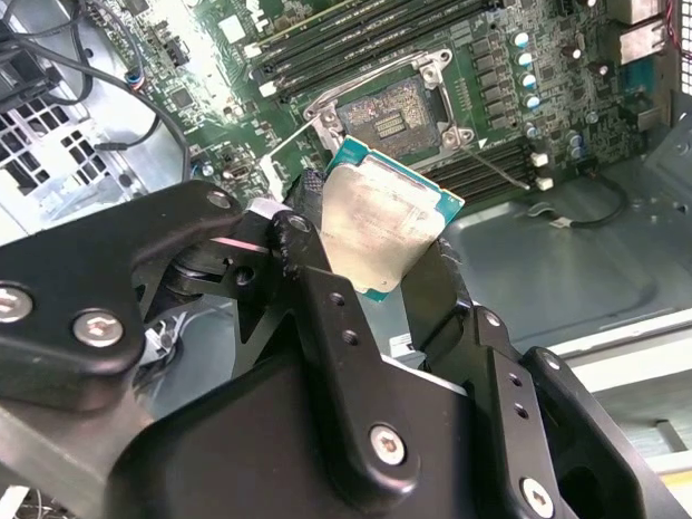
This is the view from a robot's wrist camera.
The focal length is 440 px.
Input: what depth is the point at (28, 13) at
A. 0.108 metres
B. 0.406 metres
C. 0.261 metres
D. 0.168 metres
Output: C. 0.261 metres
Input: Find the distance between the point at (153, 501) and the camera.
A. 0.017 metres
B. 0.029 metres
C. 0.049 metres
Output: C. 0.049 metres
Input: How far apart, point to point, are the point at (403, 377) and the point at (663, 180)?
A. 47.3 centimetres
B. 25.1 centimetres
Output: B. 25.1 centimetres
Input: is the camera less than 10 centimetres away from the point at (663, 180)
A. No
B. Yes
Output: A. No
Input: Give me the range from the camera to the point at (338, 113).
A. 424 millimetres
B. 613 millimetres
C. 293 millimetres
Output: C. 293 millimetres
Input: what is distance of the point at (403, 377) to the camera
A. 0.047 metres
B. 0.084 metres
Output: B. 0.084 metres
